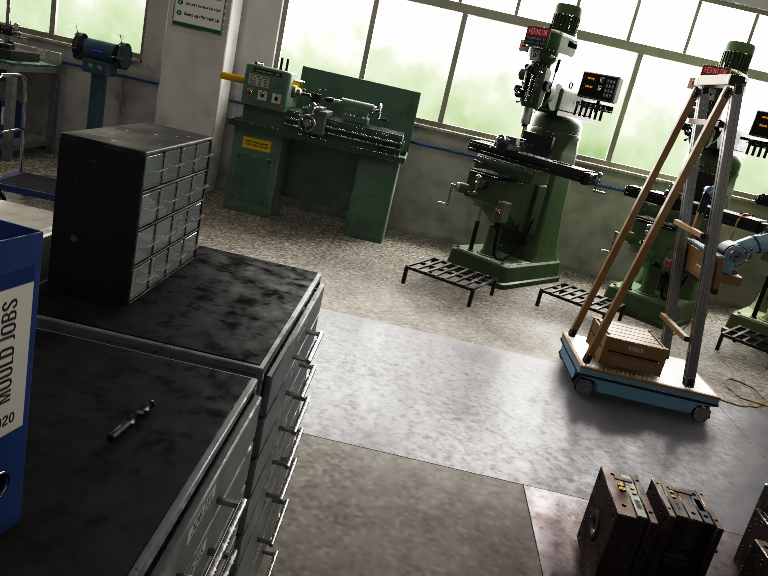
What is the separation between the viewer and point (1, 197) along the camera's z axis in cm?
472.9

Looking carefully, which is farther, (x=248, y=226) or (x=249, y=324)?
(x=248, y=226)

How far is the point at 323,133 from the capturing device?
19.580 ft

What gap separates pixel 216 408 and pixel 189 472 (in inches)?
6.96

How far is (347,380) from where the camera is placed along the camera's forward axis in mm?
3326

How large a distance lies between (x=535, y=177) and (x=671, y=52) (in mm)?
2061

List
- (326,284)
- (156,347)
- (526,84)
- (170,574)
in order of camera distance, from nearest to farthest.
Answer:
(170,574) → (156,347) → (326,284) → (526,84)

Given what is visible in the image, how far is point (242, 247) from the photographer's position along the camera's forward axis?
16.731ft

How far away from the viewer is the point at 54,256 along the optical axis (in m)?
1.344

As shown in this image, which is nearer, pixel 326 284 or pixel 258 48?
pixel 326 284

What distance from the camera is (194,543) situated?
0.889 meters

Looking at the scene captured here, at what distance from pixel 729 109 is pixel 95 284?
3.109m

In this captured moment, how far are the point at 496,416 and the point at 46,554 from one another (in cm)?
275.5

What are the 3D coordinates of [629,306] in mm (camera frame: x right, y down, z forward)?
(1949, 147, 5634)

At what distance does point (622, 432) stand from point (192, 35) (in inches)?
191.61

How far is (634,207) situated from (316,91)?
302.8 centimetres

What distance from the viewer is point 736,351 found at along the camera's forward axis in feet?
17.494

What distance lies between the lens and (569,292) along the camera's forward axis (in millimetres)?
5359

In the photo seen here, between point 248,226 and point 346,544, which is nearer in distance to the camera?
point 346,544

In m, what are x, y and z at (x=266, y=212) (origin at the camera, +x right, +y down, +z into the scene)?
(-1.015, -0.652, 6.133)

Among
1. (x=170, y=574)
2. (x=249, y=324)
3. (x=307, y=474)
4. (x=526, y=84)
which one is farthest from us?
(x=526, y=84)

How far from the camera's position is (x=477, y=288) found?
492.2cm

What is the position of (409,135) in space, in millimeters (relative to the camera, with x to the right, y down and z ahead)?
(228, -1363, 6346)
